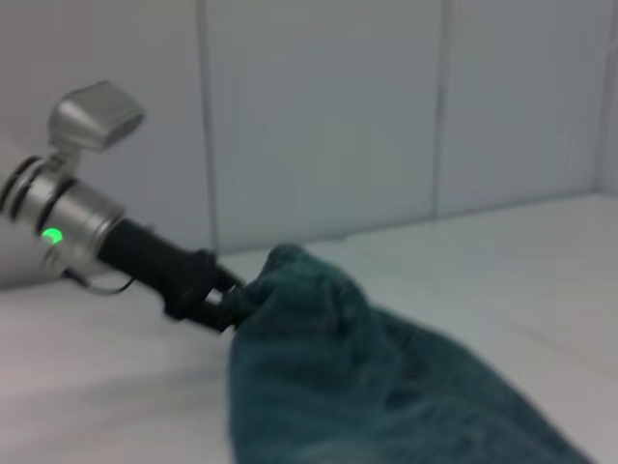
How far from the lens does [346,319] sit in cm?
47.5

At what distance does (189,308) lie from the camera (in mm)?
475

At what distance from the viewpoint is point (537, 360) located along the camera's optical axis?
528 mm

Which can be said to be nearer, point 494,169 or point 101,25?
point 101,25

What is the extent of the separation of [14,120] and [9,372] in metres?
0.333

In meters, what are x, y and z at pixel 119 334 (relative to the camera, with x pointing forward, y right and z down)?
(0.606, -0.202, 0.104)

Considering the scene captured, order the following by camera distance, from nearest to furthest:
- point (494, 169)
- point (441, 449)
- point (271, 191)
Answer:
point (441, 449), point (271, 191), point (494, 169)

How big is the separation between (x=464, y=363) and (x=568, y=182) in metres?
0.811

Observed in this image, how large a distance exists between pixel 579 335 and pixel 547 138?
61.6 centimetres

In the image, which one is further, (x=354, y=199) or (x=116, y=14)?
(x=354, y=199)

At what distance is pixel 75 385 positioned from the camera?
1.666 feet

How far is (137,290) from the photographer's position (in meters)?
0.736

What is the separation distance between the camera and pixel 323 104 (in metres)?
0.878

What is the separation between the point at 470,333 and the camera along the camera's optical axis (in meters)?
0.588

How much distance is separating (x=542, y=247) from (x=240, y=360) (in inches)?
22.77

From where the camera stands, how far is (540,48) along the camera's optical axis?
102.7cm

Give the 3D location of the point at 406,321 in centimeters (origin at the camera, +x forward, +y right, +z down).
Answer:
(52.6, 8.2, 7.9)

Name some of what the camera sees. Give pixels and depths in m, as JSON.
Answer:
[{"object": "white tiled wall", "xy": [319, 116], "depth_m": 0.881}]
